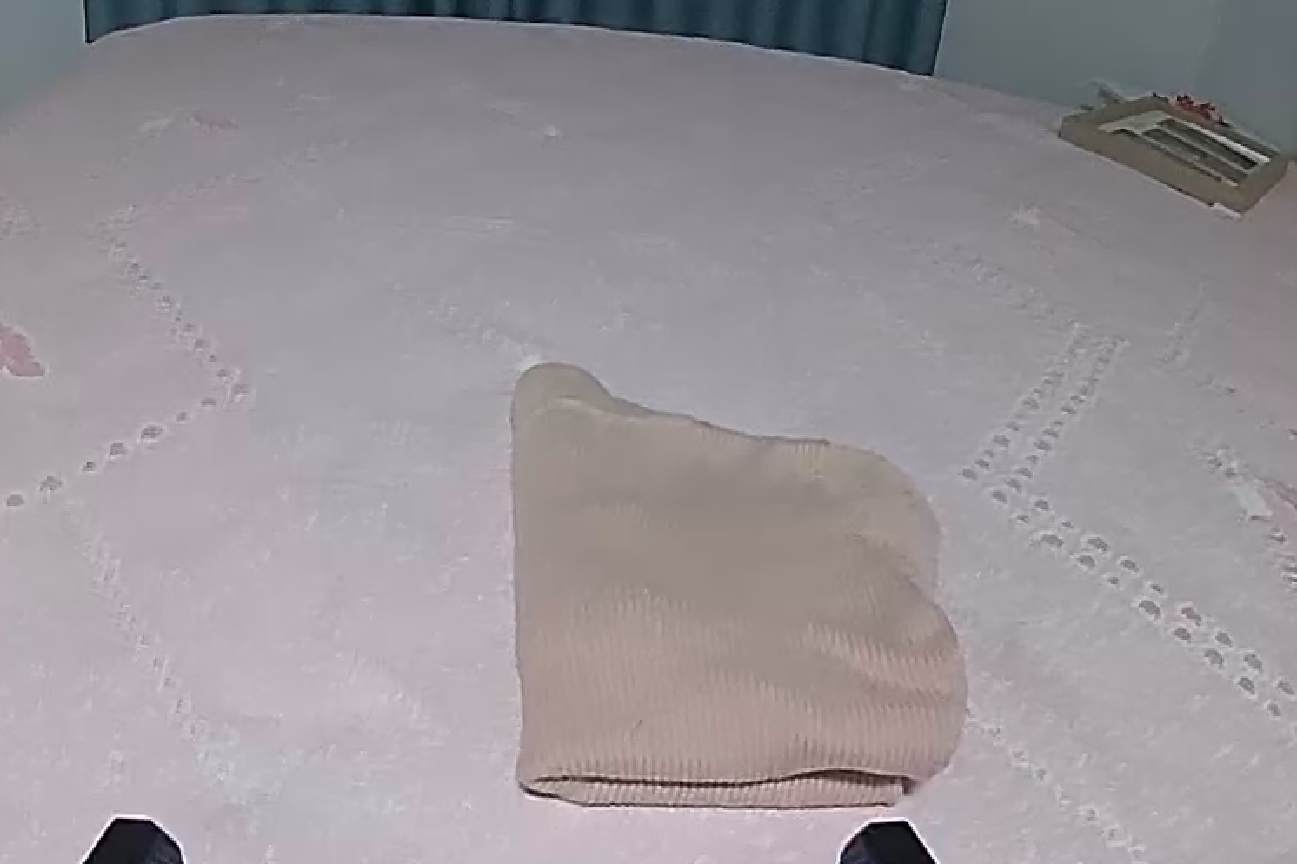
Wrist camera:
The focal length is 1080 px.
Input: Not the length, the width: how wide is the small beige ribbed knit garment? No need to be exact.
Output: 20 cm
